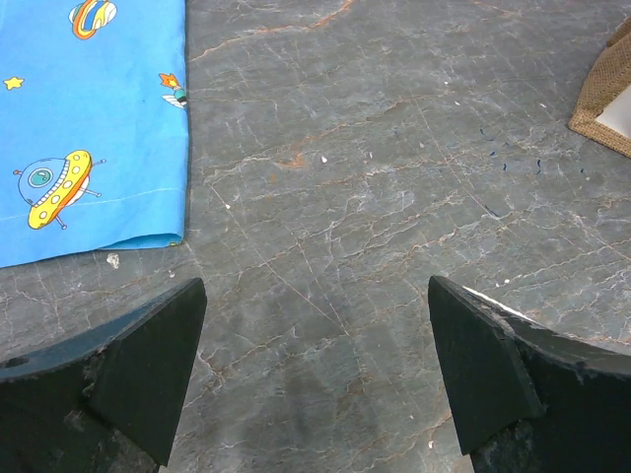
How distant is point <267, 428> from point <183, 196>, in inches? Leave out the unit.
5
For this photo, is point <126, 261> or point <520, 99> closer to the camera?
point <126, 261>
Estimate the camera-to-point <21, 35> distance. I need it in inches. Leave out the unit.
11
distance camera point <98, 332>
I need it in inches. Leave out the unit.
4
